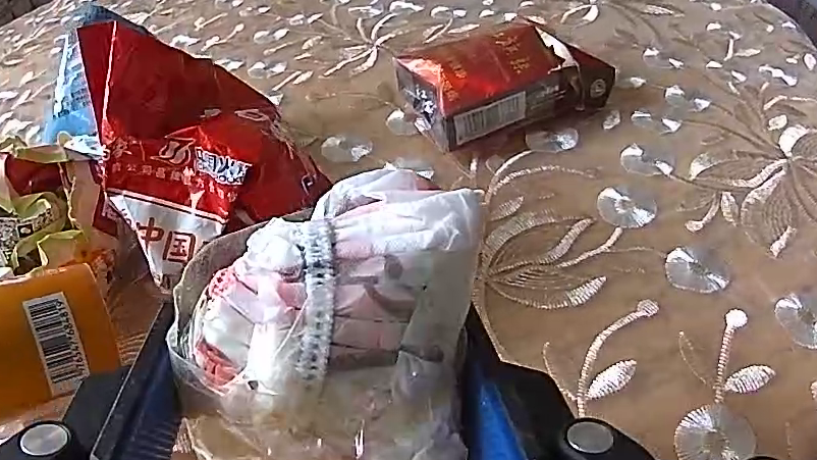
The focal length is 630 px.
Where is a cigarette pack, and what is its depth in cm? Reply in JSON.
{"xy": [503, 90], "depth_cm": 25.5}
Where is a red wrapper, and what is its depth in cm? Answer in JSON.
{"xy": [175, 151], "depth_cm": 17.4}
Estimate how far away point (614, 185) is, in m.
0.230
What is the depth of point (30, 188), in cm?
21.8
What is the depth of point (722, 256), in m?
0.185
